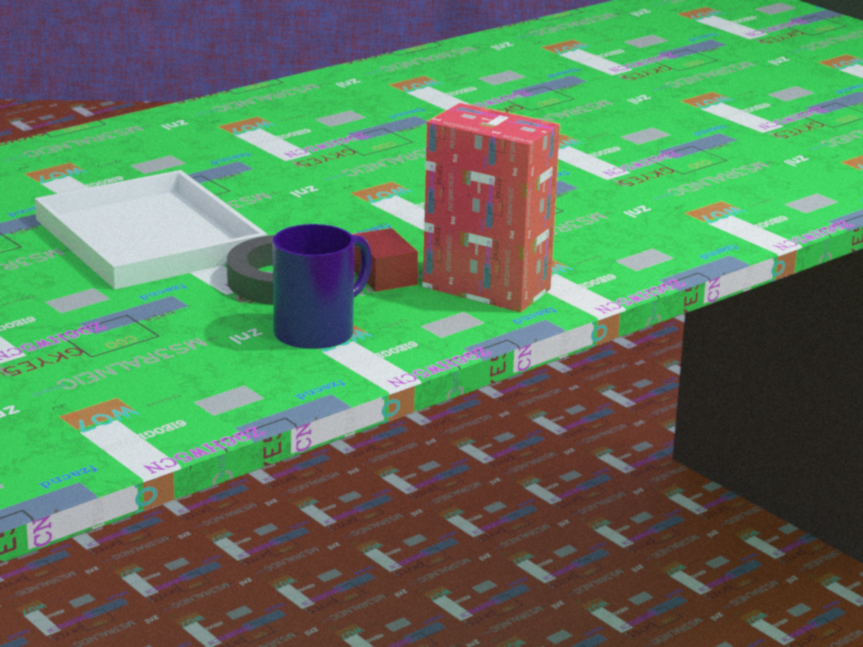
Give me the depth of pixel x=325, y=190.
220 cm
The box at x=490, y=205 to the tray at x=145, y=227, how far?
39 cm
From this vantage point, how far off is the tray at x=145, y=227?
209 cm
